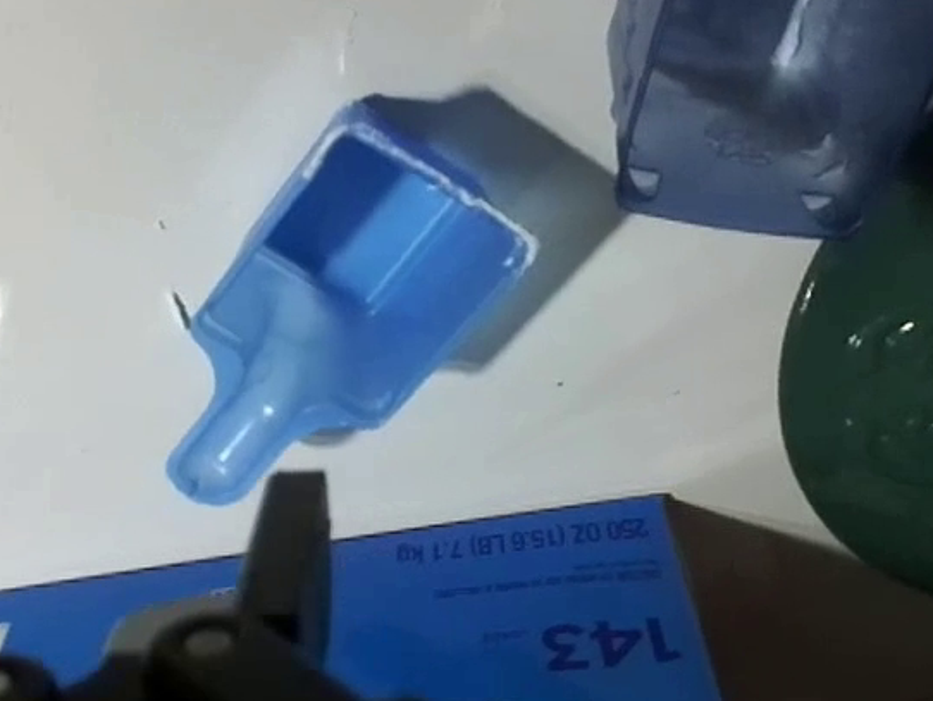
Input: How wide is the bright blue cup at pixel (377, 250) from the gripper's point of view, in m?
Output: 0.063 m
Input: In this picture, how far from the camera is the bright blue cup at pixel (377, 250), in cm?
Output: 36.9 cm
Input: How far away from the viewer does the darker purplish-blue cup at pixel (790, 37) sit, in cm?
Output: 26.7 cm
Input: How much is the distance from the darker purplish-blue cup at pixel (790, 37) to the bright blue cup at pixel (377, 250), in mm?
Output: 142 mm
